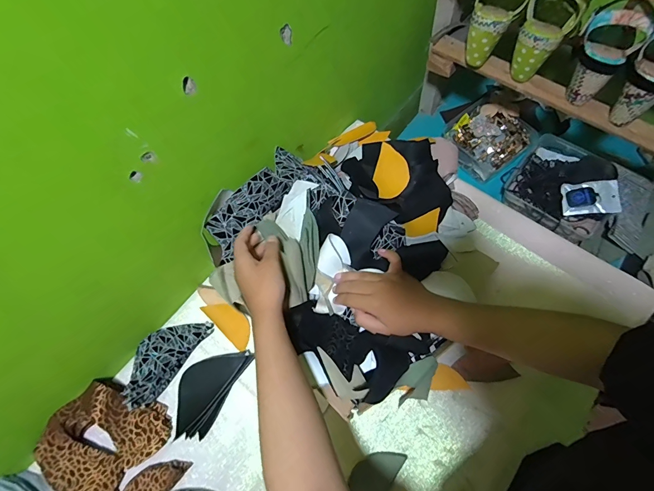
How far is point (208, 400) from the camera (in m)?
0.54
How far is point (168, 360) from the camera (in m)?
0.54
